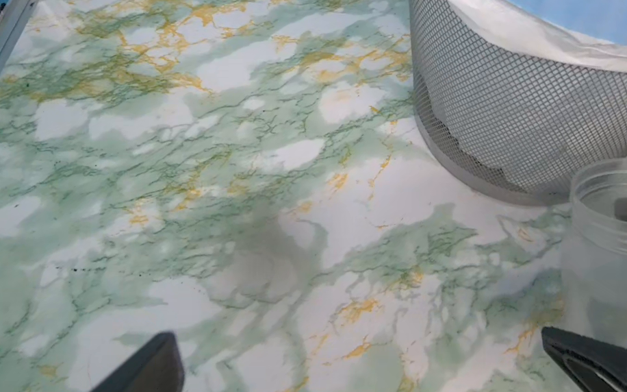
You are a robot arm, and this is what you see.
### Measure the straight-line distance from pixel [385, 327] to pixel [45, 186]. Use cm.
My estimate is 29.1 cm.

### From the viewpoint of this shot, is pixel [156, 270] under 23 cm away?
nope

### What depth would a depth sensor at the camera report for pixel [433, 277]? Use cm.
Pixel [433, 277] sits about 33.2 cm away.

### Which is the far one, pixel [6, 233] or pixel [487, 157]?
Pixel [6, 233] lies farther out.

